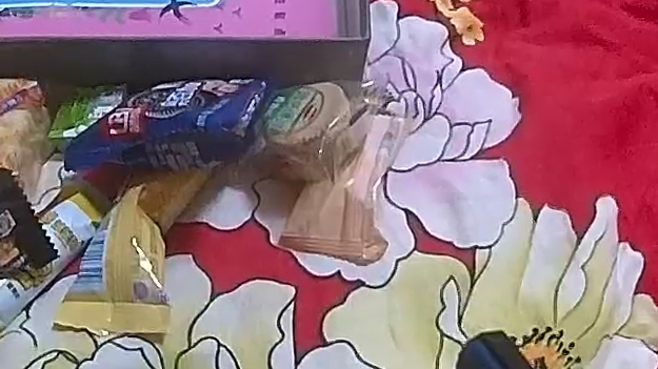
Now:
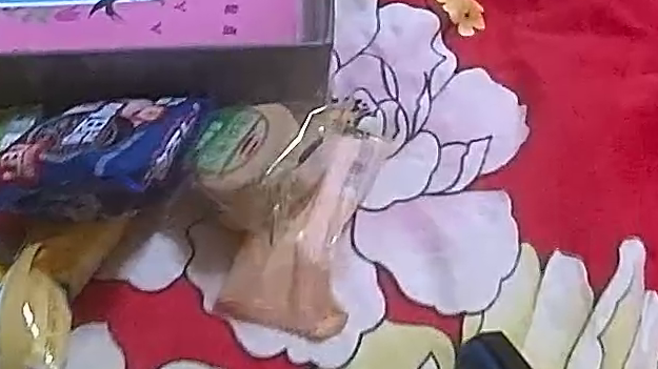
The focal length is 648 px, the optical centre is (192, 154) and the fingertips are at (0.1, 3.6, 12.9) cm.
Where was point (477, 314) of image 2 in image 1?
[485, 248]
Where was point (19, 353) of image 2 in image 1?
[128, 271]
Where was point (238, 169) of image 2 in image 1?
[303, 129]
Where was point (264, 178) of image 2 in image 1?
[324, 134]
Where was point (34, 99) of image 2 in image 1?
[118, 80]
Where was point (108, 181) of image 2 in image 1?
[208, 131]
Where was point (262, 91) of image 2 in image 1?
[311, 77]
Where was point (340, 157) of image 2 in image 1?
[375, 128]
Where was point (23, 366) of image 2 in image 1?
[131, 281]
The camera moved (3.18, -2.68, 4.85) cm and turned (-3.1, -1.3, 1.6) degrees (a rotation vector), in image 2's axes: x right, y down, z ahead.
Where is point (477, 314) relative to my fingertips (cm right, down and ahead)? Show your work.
Match in image 1: (485, 248)
Lens distortion: large, but it mostly cancels out here
With the camera's turn undone = (485, 248) rotated by (3.1, 1.3, -1.6) degrees = (503, 205)
Disparity in y = 205 - 314 = -109 px
Pixels from centre = 205 - 154 = 51 px
Depth = (focal length * move down - pixels from centre * move ahead) / disparity = (648 * (-2.68) - 51 * 4.85) / (-109) = (-1736.64 - 247.35) / (-109) = -1983.99 / (-109) = 18.2 cm
Right of the camera ≈ 8.8 cm
Down from the camera ≈ 5.0 cm
From the fingertips = (right, down, depth) - fingertips = (8.8, 5.0, 18.2) - (0.1, 3.6, 12.9) = (8.7, 1.4, 5.3) cm
Between the fingers? no
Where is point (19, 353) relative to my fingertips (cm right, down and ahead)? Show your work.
Match in image 1: (128, 271)
Lens distortion: too large to triangulate
Depth by eye ≈ 16.8 cm
Right of the camera ≈ -4.8 cm
Down from the camera ≈ 5.5 cm
From the fingertips = (right, down, depth) - fingertips = (-4.8, 5.5, 16.8) - (0.1, 3.6, 12.9) = (-4.9, 1.9, 3.9) cm
Between the fingers? no
